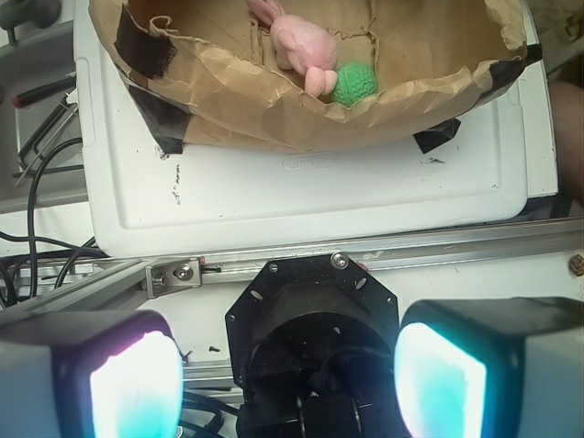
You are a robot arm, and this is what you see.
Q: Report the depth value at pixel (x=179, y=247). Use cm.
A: 27.9 centimeters or so.
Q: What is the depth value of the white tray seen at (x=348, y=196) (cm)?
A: Maybe 28.3 centimeters.
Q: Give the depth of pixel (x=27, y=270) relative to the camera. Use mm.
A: About 291 millimeters.
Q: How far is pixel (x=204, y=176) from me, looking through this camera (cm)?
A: Maybe 28.2 centimeters.
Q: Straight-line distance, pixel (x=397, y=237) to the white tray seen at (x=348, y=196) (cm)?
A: Best guess: 6.0 centimeters.
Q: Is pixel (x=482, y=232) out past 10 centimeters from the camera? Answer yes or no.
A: yes
